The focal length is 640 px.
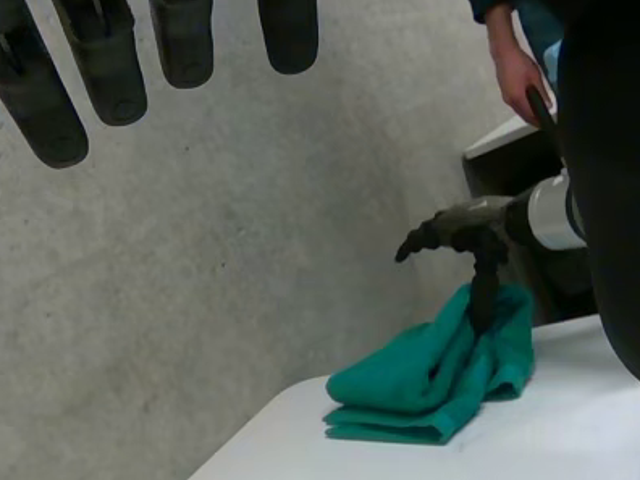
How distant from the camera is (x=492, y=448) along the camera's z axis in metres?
0.522

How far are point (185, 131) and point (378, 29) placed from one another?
0.756 metres

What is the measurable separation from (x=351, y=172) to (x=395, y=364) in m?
0.681

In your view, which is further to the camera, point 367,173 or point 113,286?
point 367,173

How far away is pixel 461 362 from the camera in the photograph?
0.598 meters

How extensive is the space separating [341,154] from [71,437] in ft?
2.548

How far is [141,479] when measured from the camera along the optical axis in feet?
2.390

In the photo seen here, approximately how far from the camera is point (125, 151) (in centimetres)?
86.2

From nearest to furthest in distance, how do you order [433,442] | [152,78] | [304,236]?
[433,442], [152,78], [304,236]

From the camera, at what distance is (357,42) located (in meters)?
1.453

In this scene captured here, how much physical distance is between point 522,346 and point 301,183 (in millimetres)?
607

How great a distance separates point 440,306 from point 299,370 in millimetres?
519

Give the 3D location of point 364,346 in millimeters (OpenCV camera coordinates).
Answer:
(81, 196, 1151)

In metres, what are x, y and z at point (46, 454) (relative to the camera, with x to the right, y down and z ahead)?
(-0.293, 0.230, 0.651)

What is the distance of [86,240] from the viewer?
0.772 m

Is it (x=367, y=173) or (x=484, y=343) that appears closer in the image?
(x=484, y=343)

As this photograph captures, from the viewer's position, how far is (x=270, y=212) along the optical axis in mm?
1057

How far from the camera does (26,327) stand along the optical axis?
68.0 cm

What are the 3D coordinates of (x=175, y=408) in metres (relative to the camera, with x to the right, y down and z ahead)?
(-0.186, 0.216, 0.796)

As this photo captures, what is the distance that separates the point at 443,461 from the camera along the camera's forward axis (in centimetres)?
53.5

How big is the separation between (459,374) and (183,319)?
1.344ft

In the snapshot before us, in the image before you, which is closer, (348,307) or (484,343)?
(484,343)

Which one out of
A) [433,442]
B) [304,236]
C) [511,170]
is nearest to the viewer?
[433,442]
